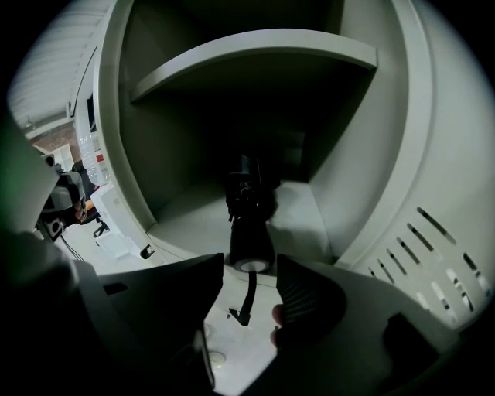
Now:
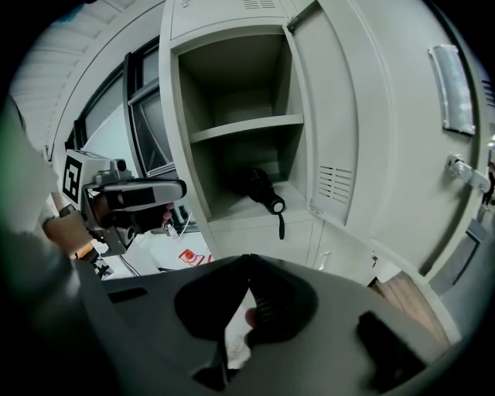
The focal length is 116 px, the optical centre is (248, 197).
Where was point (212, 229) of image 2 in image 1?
[153, 242]
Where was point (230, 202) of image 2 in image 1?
[200, 201]
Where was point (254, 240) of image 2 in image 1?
hidden
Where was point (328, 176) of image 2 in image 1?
[422, 258]
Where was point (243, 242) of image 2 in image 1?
hidden
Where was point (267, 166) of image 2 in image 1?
[286, 153]
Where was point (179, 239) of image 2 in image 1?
hidden
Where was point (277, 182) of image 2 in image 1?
[289, 180]
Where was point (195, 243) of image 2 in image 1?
hidden
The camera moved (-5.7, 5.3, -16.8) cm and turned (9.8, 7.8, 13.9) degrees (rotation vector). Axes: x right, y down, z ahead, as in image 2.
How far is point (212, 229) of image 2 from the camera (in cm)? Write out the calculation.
In image 1: (153, 242)
Lens distortion: too large to triangulate
Estimated depth ~ 28.4 cm
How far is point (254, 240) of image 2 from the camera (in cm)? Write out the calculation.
In image 1: hidden, so can't triangulate
Estimated depth ~ 29.4 cm
